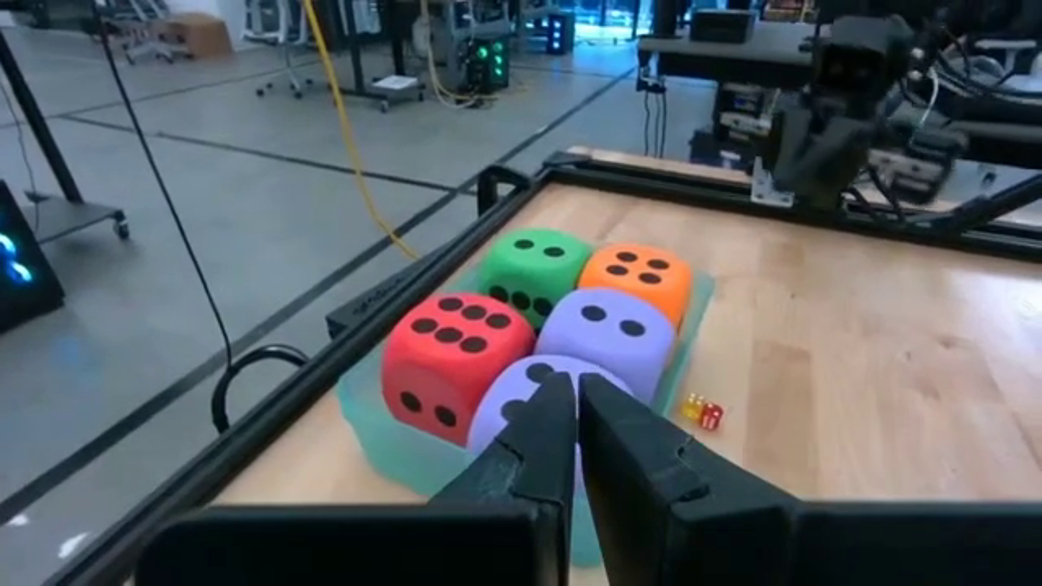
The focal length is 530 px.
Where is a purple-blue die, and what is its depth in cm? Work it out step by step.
Position in the image: (606, 327)
Edge pixels: (554, 310), (666, 362)
Span in pixels = sqrt((666 - 554)**2 + (362 - 310)**2) = 123 px
Physical span ~ 7.7 cm
Distance from the camera = focal length * physical span / span in pixels = 530 * 7.7 / 123 = 33.2 cm
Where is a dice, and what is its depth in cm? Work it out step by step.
Position in the image: (639, 269)
Edge pixels: (593, 255), (690, 297)
Span in pixels = sqrt((690 - 593)**2 + (297 - 255)**2) = 106 px
Physical span ~ 8.0 cm
Distance from the camera = focal length * physical span / span in pixels = 530 * 8.0 / 106 = 40.0 cm
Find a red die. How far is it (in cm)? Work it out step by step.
Position in the image: (464, 334)
Edge pixels: (404, 422), (491, 298)
Span in pixels = sqrt((491 - 404)**2 + (422 - 298)**2) = 151 px
Physical span ~ 9.7 cm
Distance from the camera = focal length * physical span / span in pixels = 530 * 9.7 / 151 = 34.0 cm
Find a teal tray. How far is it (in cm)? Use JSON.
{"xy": [414, 458], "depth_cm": 32.3}
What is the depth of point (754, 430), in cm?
37.6
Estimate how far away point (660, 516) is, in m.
0.062
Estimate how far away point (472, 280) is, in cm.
43.9
